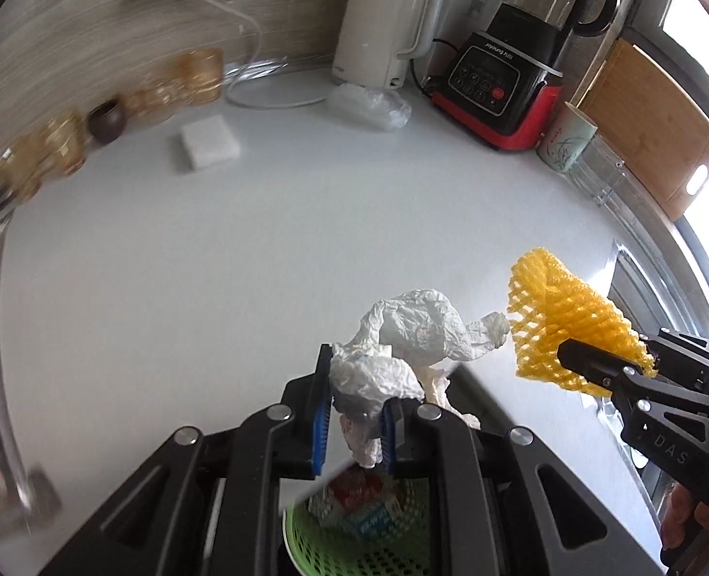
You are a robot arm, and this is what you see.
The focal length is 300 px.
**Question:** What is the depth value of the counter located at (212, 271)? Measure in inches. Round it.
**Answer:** 10in

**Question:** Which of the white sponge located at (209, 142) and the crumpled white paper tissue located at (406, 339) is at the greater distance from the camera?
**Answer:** the white sponge

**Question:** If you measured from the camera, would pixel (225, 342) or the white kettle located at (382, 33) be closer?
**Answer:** pixel (225, 342)

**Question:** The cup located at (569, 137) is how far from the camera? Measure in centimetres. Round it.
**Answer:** 41cm

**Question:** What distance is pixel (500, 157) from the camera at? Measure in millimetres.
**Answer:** 448mm

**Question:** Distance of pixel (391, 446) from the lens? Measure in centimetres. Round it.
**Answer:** 7cm

